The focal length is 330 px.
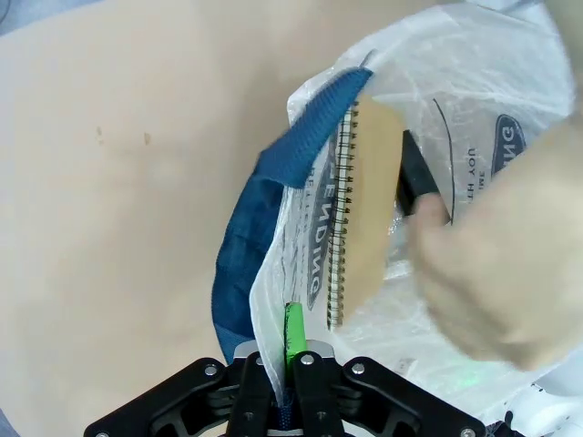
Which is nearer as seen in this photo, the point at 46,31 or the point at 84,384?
the point at 46,31

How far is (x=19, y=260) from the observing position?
306mm

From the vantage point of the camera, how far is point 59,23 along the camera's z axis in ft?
0.903

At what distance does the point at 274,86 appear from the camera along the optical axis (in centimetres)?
35.0

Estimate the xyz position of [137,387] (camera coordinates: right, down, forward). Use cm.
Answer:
(-20.2, 21.5, 36.3)

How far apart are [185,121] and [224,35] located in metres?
0.110

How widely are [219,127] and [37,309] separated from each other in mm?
324

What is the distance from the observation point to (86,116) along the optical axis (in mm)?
306

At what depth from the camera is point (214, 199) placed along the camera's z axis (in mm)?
354

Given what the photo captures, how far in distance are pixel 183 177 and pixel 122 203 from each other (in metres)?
0.075

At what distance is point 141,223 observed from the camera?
0.339 m

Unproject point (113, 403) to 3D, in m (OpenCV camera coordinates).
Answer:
(-0.244, 0.248, 0.359)

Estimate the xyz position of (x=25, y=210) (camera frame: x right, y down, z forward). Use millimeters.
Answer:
(-315, -15, 301)

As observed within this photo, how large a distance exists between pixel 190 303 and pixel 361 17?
1.347 feet

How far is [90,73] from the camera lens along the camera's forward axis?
29.9 centimetres

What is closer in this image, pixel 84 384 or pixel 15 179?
pixel 15 179

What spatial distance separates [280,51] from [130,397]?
477 mm

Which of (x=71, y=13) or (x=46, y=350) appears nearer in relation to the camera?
(x=71, y=13)

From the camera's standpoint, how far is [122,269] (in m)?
0.340

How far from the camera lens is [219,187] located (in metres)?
0.353

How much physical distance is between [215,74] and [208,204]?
0.146 m
